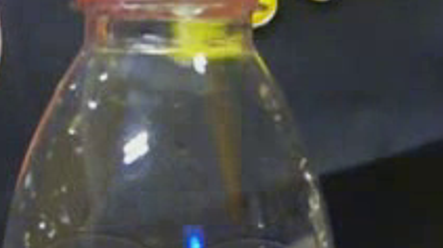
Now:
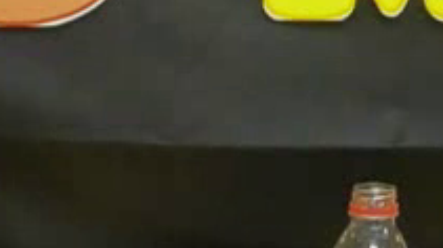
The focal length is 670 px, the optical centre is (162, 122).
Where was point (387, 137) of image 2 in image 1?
[369, 148]
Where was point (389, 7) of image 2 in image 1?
out of view
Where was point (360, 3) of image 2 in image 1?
out of view
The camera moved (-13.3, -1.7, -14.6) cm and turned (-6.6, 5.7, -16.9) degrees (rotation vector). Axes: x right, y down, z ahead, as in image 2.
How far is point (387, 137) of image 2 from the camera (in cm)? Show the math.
In image 1: (369, 148)
Lens distortion: too large to triangulate
Depth ≈ 76.0 cm
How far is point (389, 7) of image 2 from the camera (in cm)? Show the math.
In image 1: out of view, so can't triangulate
Depth ≈ 74.8 cm
